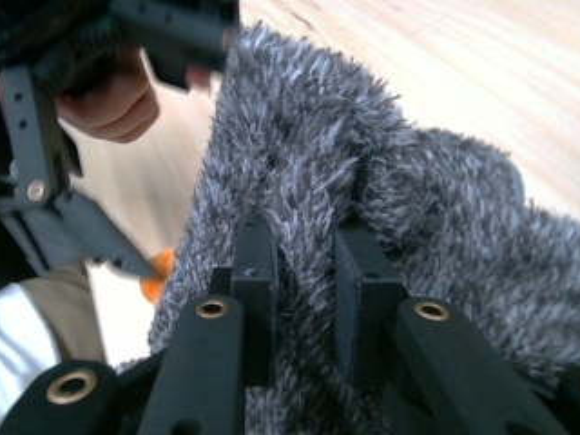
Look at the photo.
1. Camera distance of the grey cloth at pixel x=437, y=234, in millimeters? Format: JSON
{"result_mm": 97}
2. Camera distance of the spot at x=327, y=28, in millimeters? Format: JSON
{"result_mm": 388}
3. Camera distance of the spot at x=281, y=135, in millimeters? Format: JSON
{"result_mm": 89}
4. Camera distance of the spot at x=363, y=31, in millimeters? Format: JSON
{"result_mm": 376}
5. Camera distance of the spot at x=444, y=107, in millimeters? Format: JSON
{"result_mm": 303}
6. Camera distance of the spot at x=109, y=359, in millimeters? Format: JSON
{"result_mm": 220}
